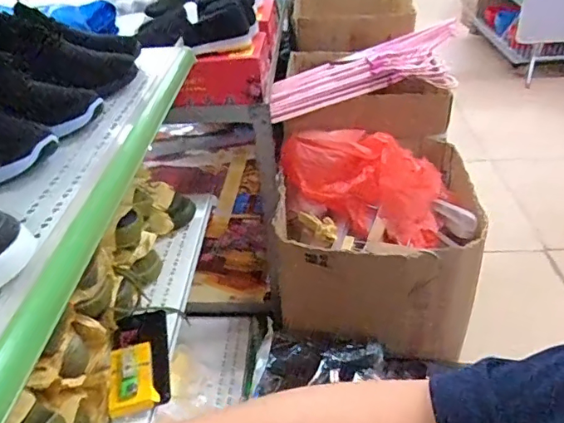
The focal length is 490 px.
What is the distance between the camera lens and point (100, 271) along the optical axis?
64.9 cm

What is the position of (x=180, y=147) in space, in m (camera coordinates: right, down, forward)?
(-0.397, -0.251, 1.935)

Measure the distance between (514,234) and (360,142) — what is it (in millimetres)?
841

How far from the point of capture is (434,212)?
1.140 meters

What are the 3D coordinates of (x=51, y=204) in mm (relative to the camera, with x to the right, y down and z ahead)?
(-227, -7, 488)

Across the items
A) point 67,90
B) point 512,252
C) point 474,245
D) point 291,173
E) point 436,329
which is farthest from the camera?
point 512,252

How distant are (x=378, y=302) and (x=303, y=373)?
23.0cm

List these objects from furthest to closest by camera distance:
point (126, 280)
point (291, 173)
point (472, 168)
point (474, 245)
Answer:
1. point (472, 168)
2. point (291, 173)
3. point (474, 245)
4. point (126, 280)

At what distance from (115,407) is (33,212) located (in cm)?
29.2

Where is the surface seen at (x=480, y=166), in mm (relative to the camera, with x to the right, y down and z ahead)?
(805, -182, 2003)

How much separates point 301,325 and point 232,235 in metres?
0.470

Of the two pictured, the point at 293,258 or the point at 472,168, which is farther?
the point at 472,168

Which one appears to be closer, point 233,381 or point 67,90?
point 67,90

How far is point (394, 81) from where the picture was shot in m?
1.236

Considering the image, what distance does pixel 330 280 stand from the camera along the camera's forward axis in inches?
40.58

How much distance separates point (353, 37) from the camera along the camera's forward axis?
1.627 m

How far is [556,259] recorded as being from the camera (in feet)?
5.450

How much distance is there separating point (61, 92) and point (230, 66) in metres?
0.353

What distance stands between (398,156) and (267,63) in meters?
0.372

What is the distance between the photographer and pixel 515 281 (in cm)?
170.3

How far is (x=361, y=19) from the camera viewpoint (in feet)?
5.052

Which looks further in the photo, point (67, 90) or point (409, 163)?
point (409, 163)

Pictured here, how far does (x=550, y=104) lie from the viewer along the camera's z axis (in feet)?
8.016
